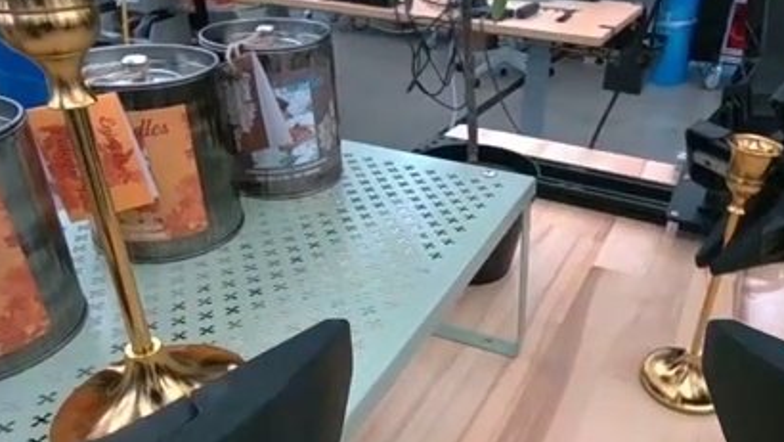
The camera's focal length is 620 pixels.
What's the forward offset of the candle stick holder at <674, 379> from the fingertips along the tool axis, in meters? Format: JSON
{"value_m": 0.302}
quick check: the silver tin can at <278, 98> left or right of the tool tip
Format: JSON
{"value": "left"}
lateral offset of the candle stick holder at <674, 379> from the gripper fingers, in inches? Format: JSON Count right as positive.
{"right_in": 5.3}
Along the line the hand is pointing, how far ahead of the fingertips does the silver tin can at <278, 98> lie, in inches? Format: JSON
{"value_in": 9.9}
